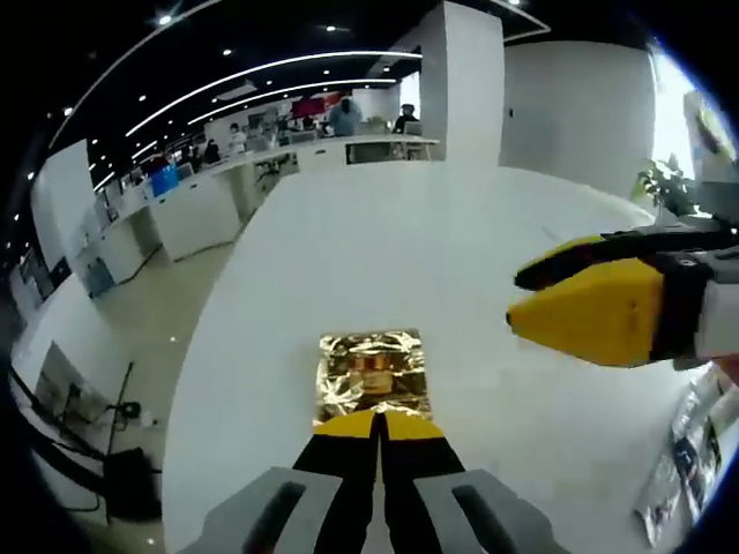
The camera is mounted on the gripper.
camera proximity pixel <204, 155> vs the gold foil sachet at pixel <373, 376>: gold foil sachet at pixel <373, 376>
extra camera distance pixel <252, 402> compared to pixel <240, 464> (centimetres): 3.1
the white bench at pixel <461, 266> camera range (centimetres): 22.4
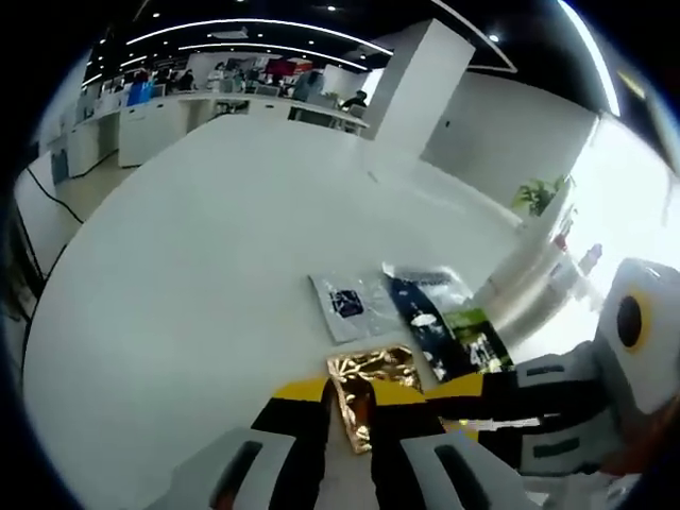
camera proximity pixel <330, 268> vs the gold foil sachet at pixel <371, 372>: gold foil sachet at pixel <371, 372>
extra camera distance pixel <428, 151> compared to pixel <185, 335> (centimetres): 274.0
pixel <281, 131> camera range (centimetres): 52.9
